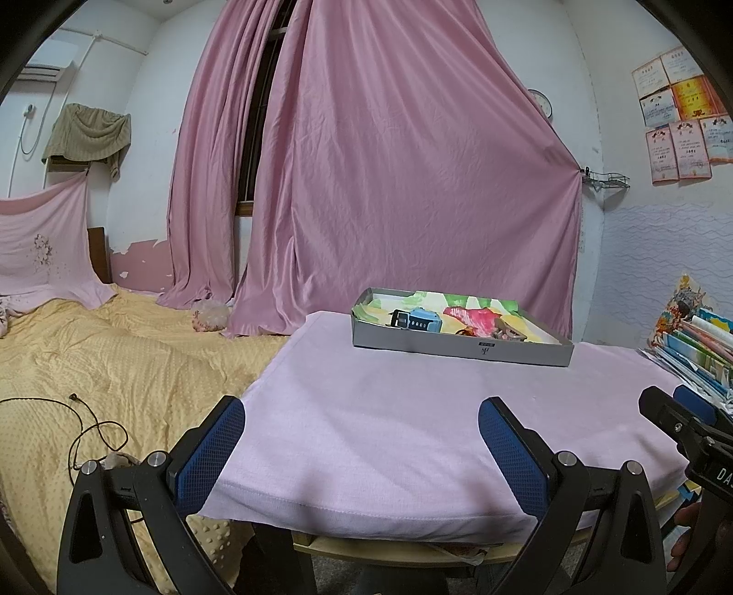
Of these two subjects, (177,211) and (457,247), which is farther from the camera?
(177,211)

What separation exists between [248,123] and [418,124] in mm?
903

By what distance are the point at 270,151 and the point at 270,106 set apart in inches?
10.28

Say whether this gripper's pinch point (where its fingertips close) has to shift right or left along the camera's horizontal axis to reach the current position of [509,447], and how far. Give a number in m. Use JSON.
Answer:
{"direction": "right", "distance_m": 0.048}

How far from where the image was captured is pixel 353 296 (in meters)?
1.154

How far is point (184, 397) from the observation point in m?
0.595

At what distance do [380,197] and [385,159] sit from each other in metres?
0.184

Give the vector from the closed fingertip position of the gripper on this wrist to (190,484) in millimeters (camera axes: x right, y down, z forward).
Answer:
(-48, 11, -73)

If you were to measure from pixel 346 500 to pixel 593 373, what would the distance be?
1.389 feet

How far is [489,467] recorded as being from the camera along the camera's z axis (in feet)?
0.575

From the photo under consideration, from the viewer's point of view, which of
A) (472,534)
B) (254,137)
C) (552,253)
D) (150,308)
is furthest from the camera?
(150,308)

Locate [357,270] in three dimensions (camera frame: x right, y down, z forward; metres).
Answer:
(-0.023, -0.203, 1.160)

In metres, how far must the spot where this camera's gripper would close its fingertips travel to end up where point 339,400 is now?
0.132

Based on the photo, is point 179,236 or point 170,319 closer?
point 170,319

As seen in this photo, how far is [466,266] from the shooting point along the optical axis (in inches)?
45.63

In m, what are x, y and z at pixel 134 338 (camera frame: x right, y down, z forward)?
(-0.915, 0.078, 0.851)

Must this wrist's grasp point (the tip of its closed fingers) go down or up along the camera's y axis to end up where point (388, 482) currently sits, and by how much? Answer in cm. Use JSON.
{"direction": "down", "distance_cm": 7.3}

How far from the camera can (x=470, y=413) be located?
0.807 ft

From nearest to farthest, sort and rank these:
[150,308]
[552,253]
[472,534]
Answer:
1. [472,534]
2. [552,253]
3. [150,308]

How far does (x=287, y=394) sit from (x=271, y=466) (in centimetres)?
9.1

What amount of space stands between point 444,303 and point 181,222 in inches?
63.53

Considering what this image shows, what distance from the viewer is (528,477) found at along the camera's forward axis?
0.201ft

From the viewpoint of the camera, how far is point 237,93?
1.043m

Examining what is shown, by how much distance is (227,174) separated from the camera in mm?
1201

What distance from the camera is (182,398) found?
58.1cm

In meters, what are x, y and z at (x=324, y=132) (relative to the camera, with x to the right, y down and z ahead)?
(-0.168, -0.814, 1.022)

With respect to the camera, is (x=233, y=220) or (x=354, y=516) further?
(x=233, y=220)
